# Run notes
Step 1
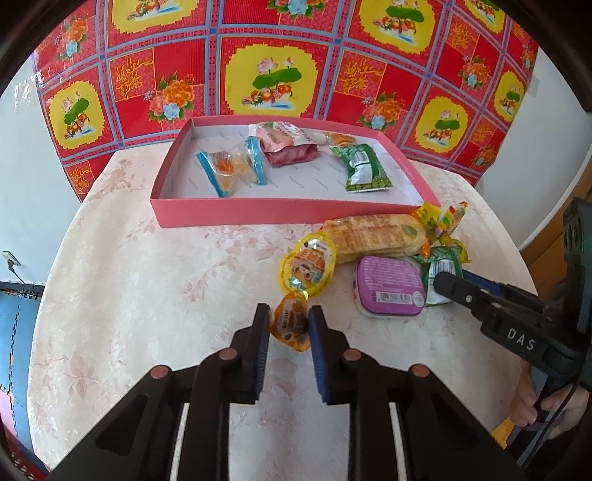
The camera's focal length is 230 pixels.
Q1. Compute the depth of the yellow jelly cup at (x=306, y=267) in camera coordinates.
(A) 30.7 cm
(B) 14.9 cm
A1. (B) 14.9 cm

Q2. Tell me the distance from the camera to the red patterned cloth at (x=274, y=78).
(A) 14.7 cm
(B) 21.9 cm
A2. (B) 21.9 cm

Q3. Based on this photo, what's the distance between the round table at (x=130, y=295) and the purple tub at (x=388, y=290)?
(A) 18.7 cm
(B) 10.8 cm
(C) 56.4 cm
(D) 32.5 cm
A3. (A) 18.7 cm

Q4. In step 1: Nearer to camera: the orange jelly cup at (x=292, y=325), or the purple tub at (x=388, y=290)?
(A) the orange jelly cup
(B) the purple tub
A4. (A) the orange jelly cup

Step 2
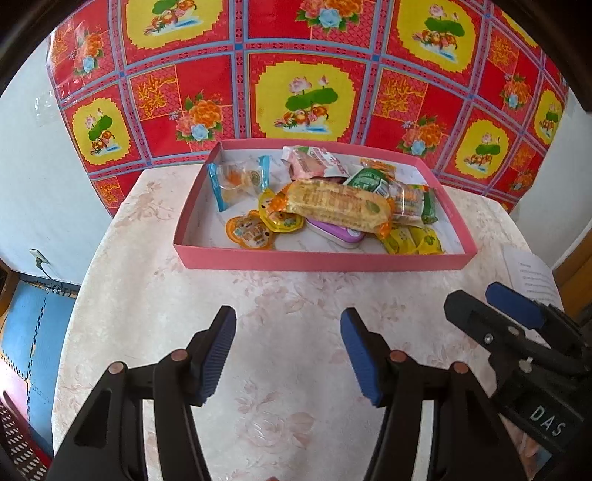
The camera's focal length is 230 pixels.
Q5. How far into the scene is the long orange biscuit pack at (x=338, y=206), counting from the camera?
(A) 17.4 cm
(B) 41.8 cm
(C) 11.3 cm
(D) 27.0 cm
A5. (A) 17.4 cm

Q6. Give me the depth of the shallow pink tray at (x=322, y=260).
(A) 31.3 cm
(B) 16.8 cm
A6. (B) 16.8 cm

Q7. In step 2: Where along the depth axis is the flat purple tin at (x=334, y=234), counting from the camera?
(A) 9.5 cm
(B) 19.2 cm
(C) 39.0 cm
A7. (B) 19.2 cm

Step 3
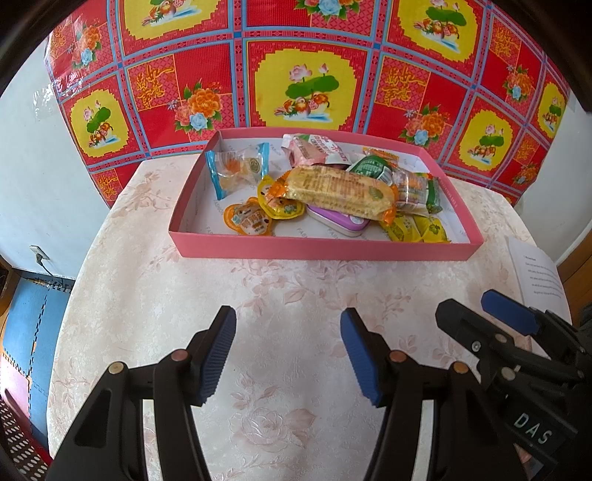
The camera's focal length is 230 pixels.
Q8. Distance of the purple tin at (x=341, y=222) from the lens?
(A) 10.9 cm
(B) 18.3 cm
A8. (B) 18.3 cm

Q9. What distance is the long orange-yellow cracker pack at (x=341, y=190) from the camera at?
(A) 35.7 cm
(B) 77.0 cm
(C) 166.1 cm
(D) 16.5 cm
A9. (D) 16.5 cm

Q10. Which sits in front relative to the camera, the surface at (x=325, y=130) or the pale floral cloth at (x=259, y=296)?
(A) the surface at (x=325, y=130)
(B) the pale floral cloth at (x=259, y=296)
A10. (B) the pale floral cloth at (x=259, y=296)

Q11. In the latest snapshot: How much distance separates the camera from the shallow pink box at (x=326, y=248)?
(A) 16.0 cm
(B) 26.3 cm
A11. (A) 16.0 cm

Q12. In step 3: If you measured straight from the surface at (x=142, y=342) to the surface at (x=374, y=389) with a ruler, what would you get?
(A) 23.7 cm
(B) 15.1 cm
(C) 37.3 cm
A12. (B) 15.1 cm

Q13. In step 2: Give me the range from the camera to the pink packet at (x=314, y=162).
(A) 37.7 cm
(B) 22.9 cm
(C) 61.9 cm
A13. (B) 22.9 cm

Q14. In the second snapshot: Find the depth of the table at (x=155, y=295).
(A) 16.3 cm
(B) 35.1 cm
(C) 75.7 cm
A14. (A) 16.3 cm

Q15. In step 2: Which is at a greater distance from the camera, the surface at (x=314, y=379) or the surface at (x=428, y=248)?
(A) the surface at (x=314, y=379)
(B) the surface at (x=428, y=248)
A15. (B) the surface at (x=428, y=248)

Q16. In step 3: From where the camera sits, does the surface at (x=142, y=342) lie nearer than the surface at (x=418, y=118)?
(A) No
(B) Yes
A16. (B) Yes

